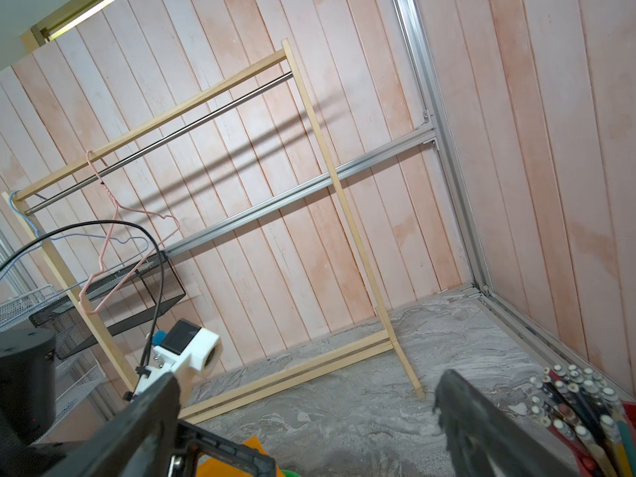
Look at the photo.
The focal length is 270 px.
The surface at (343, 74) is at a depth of six hundred thirty millimetres.
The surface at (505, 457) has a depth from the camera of sixty-eight millimetres.
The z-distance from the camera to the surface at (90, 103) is six hundred sixty-six millimetres.
